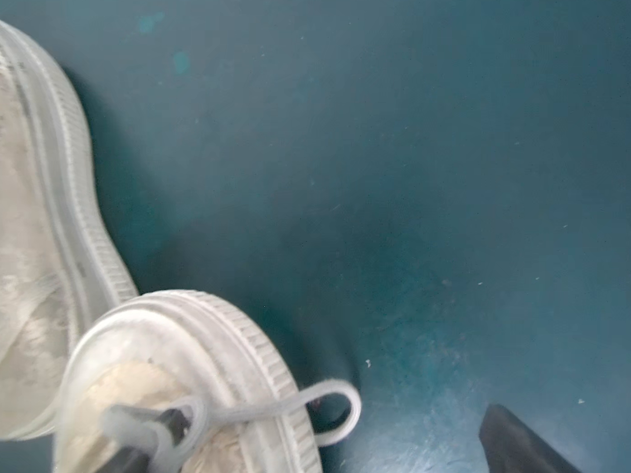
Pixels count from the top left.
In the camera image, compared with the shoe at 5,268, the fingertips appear lower.
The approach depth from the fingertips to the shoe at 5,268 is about 5.0 centimeters.
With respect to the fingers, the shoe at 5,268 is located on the left.
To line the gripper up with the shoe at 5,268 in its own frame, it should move 13.8 centimeters to the left and 2.5 centimeters up.
